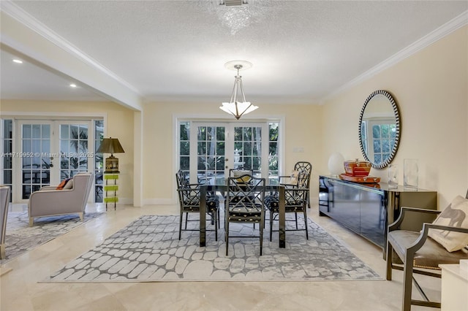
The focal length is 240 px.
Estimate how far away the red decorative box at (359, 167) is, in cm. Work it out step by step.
Endpoints: (344, 165), (371, 167)
Real size ≈ 37.2 cm
Apparent size = √((371 − 344)² + (167 − 165)²) = 27 px
Distance from the camera = focal length × real size ÷ apparent size = 240 × 37.2 ÷ 27 = 330.7 cm
